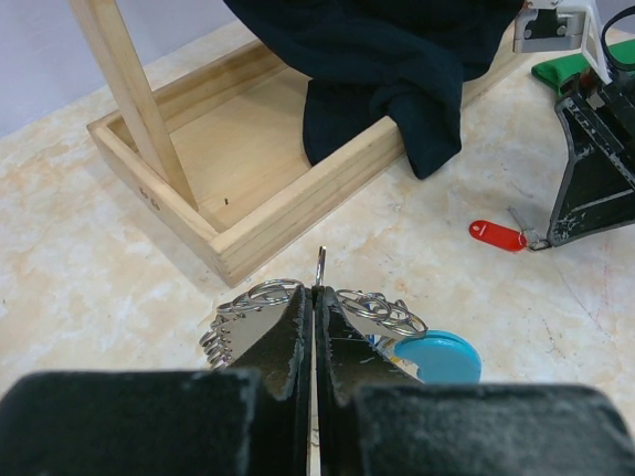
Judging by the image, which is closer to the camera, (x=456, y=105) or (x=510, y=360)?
(x=510, y=360)

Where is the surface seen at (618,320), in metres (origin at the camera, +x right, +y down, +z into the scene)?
(0.228, 0.063, 0.324)

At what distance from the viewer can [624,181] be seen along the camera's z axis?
0.963ft

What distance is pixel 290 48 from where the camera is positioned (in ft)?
1.389

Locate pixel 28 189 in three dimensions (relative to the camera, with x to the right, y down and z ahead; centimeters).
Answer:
(-31.5, -5.3, 46.3)

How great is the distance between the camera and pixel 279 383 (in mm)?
73

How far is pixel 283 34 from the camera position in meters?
0.421

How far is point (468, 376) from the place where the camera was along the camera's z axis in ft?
0.623

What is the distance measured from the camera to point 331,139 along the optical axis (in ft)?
1.486

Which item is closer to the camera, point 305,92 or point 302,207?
point 302,207

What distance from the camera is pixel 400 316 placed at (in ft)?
0.614

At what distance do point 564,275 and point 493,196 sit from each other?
0.324 feet

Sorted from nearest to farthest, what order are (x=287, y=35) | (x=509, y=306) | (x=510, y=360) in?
(x=510, y=360), (x=509, y=306), (x=287, y=35)

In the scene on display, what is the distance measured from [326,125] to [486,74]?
0.193 meters

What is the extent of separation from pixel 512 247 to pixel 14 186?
0.514 m

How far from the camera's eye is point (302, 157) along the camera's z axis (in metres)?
0.456

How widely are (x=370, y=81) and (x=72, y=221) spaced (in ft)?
1.072

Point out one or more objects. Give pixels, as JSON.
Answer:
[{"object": "keyring", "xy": [254, 305]}]
